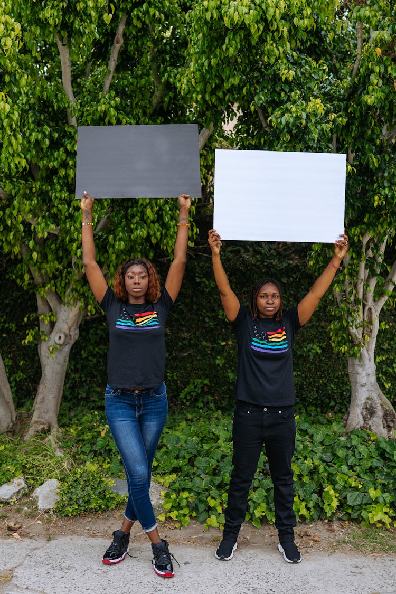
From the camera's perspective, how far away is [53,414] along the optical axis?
17.4ft

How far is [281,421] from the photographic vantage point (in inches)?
125

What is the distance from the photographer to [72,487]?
4105 millimetres

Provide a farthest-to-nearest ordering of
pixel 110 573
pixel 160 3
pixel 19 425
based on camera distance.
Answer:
pixel 19 425 > pixel 160 3 > pixel 110 573

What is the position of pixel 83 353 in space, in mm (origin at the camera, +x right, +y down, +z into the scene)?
(-1305, 645, 6062)

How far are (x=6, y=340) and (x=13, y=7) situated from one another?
3.50 metres

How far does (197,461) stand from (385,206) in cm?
259

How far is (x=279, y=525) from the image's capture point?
10.9 ft

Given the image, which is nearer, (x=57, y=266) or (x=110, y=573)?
(x=110, y=573)

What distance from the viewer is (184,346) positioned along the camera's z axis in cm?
617

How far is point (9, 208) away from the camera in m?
4.51

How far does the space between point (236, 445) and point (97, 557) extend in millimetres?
1152

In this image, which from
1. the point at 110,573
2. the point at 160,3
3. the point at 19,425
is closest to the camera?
the point at 110,573

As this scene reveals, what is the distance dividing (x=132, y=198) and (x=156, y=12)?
1.52 metres

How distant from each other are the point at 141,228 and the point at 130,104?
4.34ft

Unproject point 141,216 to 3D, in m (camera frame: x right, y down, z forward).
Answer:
(-0.49, -0.70, 4.62)

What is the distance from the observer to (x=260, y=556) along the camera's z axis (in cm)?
339

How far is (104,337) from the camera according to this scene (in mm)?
6125

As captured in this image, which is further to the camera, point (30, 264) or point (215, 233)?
point (30, 264)

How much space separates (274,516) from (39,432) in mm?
2532

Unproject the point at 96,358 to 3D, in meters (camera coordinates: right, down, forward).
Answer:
(-1.18, 0.71, 6.14)

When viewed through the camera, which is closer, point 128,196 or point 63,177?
point 128,196

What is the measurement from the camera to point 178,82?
438 cm
